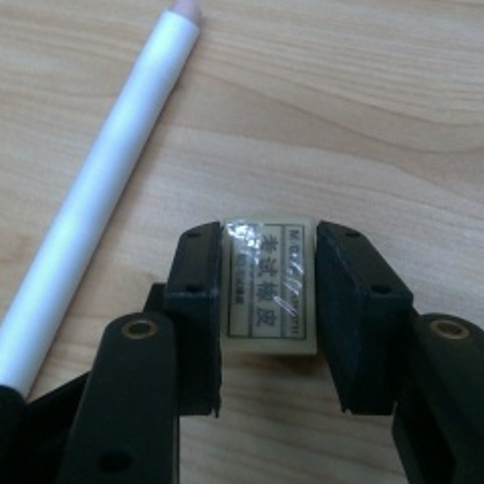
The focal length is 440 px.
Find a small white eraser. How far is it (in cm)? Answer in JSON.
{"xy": [269, 243], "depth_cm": 8.8}
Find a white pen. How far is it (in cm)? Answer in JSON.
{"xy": [23, 341], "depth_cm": 10.6}
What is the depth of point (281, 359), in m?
0.108
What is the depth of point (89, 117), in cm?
13.6
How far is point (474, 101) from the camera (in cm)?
12.5
